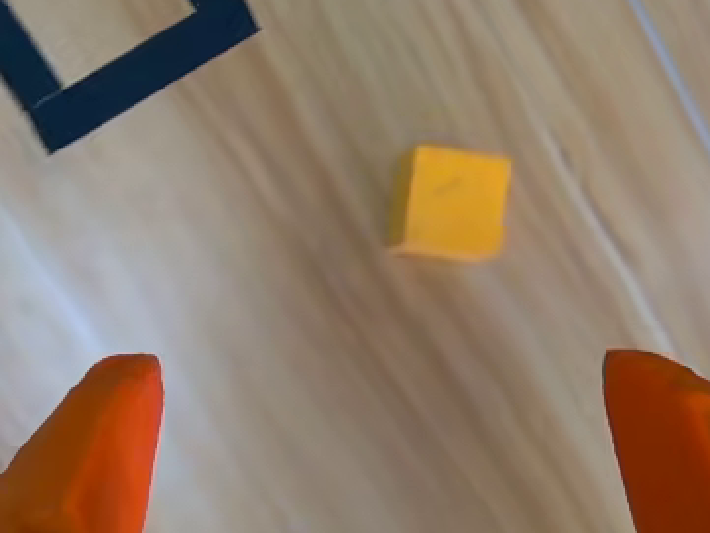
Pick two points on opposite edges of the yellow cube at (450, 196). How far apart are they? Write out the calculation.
Actual span ≈ 4.3 cm
Endpoints: (443, 258), (456, 149)
Span in the image = √((456 − 443)² + (258 − 149)²) = 110 px
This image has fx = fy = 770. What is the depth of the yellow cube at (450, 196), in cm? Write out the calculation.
Depth = focal length × actual span / span in the image = 770 × 4.3 / 110 = 30.1 cm
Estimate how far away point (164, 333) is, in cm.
32.8
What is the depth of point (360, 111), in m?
0.33
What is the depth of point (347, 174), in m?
0.33
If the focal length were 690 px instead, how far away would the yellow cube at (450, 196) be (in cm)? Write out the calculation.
Depth = focal length × actual span / span in the image = 690 × 4.3 / 110 = 27.0 cm
